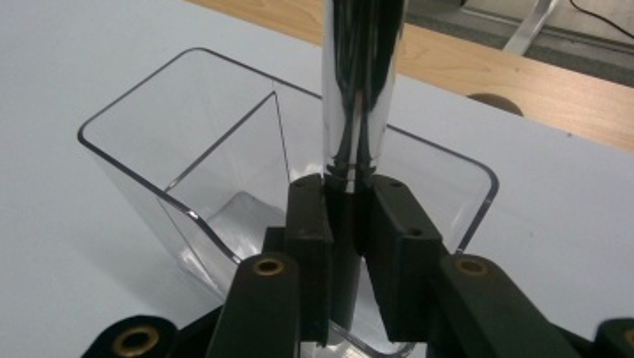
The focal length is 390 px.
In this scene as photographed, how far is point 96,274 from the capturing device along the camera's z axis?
0.685ft

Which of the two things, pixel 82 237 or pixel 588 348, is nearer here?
pixel 588 348

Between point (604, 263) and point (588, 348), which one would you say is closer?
point (588, 348)

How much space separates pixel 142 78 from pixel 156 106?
0.19 meters

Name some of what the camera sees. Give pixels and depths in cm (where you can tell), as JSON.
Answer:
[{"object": "shiny brush handle", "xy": [359, 85], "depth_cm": 7.5}, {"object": "organizer", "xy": [200, 156]}]

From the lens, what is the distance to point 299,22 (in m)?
0.39

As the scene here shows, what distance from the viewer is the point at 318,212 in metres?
0.09

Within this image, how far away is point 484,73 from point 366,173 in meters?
0.28

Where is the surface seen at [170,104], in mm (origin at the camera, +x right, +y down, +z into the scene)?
(-61, -31, 160)

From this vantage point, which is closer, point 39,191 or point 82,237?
point 82,237

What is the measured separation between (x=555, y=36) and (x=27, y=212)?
5.242 ft

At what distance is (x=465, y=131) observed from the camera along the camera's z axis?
10.21 inches

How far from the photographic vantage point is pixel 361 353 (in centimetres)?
8.3

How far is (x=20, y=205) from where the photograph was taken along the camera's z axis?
9.47 inches

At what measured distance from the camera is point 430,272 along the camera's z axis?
2.98 inches

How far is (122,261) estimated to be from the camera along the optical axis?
213 mm

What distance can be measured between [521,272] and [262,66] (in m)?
0.24

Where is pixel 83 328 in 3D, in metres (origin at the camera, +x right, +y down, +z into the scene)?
(-0.119, 0.077, 0.190)
